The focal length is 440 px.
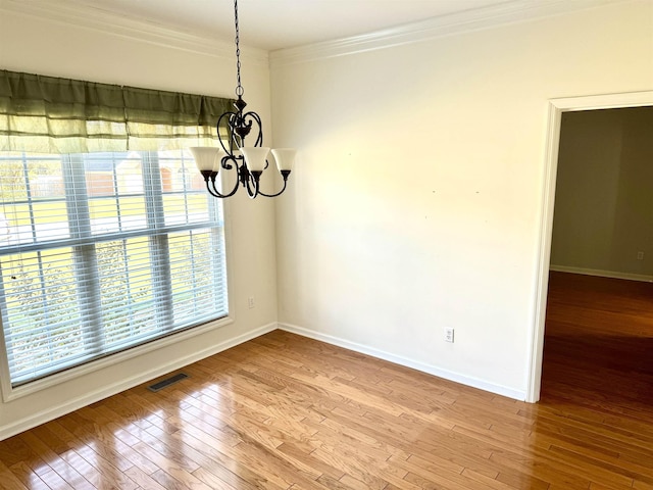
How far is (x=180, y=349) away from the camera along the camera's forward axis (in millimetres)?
3703

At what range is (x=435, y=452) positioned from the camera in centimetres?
257

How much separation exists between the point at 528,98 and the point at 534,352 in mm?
1724

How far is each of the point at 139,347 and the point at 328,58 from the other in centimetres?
282

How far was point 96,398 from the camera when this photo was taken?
124 inches

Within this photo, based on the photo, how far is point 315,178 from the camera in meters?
4.01

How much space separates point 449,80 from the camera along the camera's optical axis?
3143 mm

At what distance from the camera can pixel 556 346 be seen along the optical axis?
13.1 feet

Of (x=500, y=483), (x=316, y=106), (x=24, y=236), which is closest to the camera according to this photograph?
(x=500, y=483)

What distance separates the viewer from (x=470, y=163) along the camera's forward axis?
313 centimetres

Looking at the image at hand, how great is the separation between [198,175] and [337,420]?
7.33 feet

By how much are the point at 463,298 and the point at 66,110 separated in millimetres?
2999

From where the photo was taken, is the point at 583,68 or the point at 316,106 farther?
the point at 316,106

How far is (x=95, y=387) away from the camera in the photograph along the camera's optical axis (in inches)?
124

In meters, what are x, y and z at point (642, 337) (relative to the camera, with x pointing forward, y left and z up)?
(4.17, -3.02, -0.88)

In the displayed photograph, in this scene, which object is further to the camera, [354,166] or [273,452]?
[354,166]

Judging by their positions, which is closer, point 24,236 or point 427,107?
point 24,236

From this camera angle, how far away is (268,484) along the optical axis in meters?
2.32

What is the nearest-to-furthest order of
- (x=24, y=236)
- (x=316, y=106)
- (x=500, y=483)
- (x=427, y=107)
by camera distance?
(x=500, y=483) → (x=24, y=236) → (x=427, y=107) → (x=316, y=106)

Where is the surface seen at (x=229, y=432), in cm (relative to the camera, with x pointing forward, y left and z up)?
(279, 62, -120)

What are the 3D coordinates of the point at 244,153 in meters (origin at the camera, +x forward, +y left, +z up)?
(2.10, 0.40, 0.44)

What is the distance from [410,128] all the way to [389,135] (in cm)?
19

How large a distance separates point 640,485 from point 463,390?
3.93 ft
